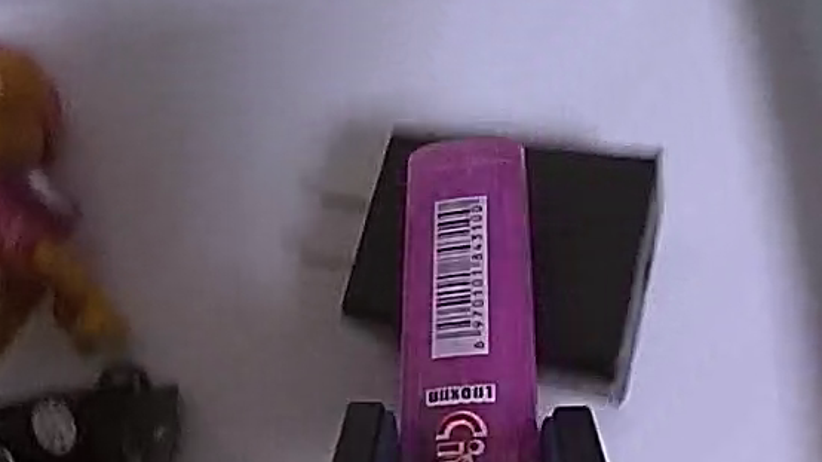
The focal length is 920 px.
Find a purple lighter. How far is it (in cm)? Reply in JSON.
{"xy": [469, 367], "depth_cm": 12.6}
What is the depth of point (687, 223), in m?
0.181
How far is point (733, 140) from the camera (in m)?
0.186
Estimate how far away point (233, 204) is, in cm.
20.1
